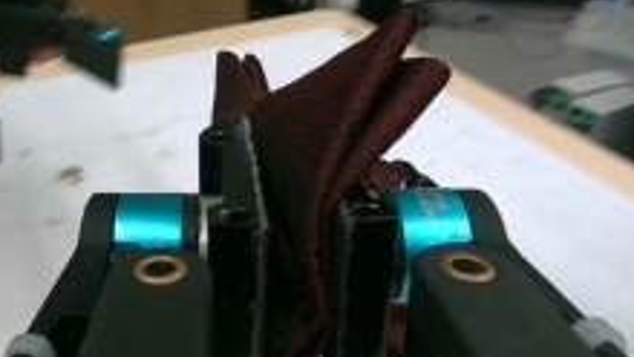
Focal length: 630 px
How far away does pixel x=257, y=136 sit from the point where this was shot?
11.4 centimeters.
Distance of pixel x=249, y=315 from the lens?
8.5 centimeters.
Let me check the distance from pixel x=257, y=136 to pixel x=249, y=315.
3.9 centimeters.
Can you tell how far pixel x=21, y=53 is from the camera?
30.1 centimeters.
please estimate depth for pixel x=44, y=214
39.6 centimeters.
